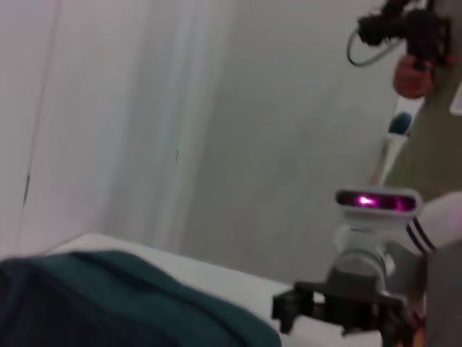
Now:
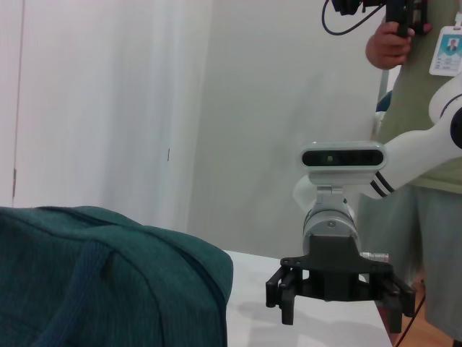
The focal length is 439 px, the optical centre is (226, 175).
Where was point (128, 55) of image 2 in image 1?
[149, 57]
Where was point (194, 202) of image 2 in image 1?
[195, 205]
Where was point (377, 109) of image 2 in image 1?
[390, 130]
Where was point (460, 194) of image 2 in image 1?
out of view
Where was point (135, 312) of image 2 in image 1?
out of view
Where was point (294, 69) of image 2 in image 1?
[309, 81]
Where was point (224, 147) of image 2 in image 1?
[231, 153]
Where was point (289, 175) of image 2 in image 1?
[294, 187]
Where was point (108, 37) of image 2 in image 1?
[133, 39]
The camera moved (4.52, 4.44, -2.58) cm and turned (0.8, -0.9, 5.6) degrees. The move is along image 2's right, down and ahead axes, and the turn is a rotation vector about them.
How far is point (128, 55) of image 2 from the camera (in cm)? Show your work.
In image 1: (149, 57)
Lens distortion: small
With the camera's turn undone = (149, 57) rotated by (-0.8, 0.9, -5.6) degrees = (146, 72)
Parallax in x = 146 - 128 = 18 px
Pixels from centre = 146 - 226 = -80 px
Depth = (focal length * move right - pixels from centre * move ahead) / parallax = (439 * 4.52 - (-80) * (-2.58)) / 18 = (1984.28 - 206.4) / 18 = 1777.88 / 18 = 98.8 cm
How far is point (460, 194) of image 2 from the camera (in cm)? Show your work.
In image 1: out of view, so can't triangulate
Depth by eye ≈ 89.4 cm
